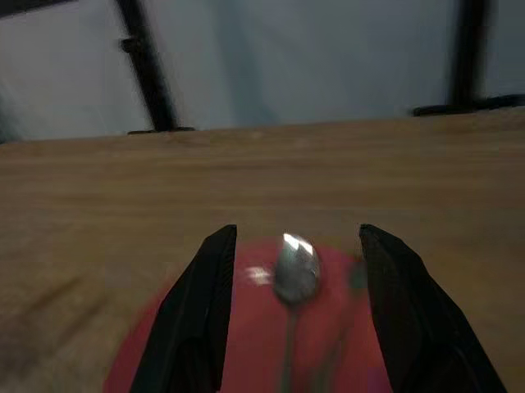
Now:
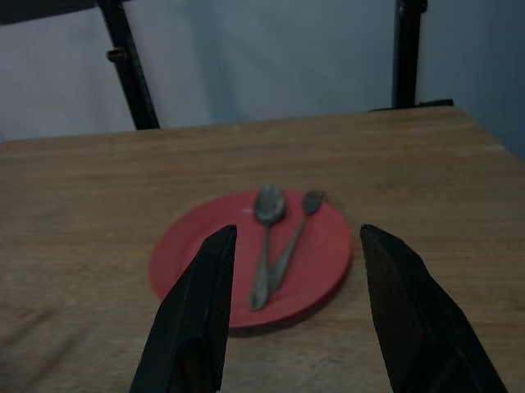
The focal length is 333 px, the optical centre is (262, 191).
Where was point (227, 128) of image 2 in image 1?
[246, 135]
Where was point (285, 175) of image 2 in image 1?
[318, 219]
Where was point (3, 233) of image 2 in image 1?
out of view
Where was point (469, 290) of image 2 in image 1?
out of view
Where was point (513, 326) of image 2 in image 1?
out of view
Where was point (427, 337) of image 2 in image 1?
on the gripper
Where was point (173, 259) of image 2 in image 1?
out of view
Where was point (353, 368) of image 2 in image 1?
out of view
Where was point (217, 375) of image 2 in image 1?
on the gripper
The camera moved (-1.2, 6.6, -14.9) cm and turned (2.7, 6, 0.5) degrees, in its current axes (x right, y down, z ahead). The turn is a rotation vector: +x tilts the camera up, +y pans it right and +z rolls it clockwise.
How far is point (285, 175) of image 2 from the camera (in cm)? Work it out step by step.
Same point in image 1: (318, 219)
Lens distortion: small
Without the rotation = (318, 219) rotated by (-2.7, -6, -0.5) degrees = (283, 234)
Shift in y = 234 - 175 = 59 px
Pixels from centre = 234 - 191 = 43 px
Depth = (focal length · move down - pixels from centre · move ahead) / shift = (333 · 6.6 - 43 · (-14.9)) / 59 = (2197.8 - (-640.7)) / 59 = 2838.5 / 59 = 48.1 cm
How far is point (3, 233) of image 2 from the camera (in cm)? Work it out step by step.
Same point in image 1: out of view, so can't triangulate
Depth ≈ 47.1 cm
